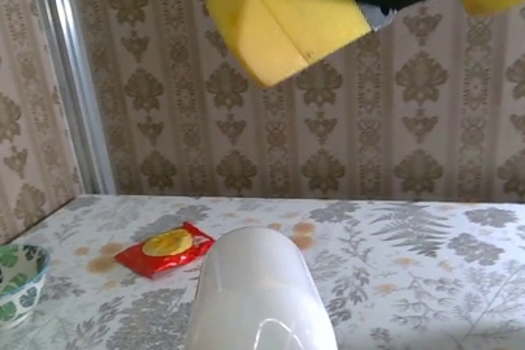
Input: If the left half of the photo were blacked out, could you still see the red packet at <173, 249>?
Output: no
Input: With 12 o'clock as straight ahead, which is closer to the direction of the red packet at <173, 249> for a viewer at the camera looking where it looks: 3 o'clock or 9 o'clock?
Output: 9 o'clock
